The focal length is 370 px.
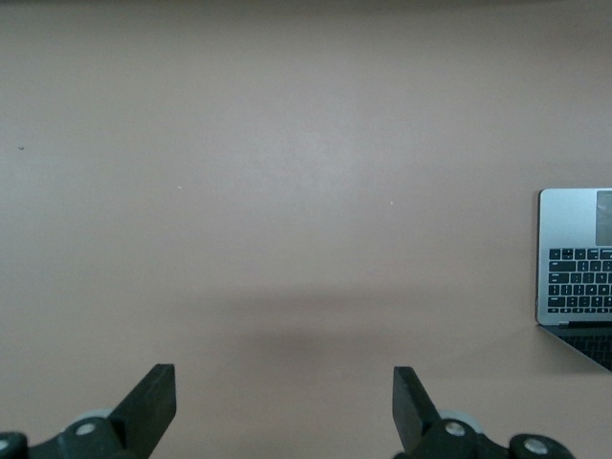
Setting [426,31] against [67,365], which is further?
[67,365]

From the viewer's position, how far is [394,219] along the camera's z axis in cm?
57.1

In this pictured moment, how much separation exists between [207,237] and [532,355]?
0.543 meters

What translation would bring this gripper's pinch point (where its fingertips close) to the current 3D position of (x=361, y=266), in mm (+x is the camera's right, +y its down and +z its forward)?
(92, -12, 412)

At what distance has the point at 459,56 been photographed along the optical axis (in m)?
0.557

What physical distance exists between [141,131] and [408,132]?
1.356ft

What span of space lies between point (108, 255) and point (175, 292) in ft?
0.396

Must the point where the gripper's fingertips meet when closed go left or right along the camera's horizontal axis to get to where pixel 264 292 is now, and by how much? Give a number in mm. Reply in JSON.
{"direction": "left", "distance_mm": 59}

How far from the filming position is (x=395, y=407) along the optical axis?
0.146m

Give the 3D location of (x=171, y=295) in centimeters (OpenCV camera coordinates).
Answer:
(-21.7, 9.7, 58.4)

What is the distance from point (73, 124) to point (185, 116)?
177 mm

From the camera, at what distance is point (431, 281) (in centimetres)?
57.5

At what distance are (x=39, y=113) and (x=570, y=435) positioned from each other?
0.976 m

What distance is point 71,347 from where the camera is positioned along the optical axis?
1.940 feet

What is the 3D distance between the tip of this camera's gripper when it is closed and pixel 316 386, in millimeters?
460

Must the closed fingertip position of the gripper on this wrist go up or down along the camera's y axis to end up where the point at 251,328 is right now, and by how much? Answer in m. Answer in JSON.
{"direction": "down", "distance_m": 0.087}

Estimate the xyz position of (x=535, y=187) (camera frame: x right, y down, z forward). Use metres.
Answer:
(0.347, -0.070, 0.565)

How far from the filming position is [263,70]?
0.564 m

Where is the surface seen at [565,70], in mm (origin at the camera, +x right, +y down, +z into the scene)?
(388, -247, 555)

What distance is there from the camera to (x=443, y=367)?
581mm

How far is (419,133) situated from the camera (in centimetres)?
56.4

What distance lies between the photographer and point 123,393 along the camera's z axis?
59.3 cm

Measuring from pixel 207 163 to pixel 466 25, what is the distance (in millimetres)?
444
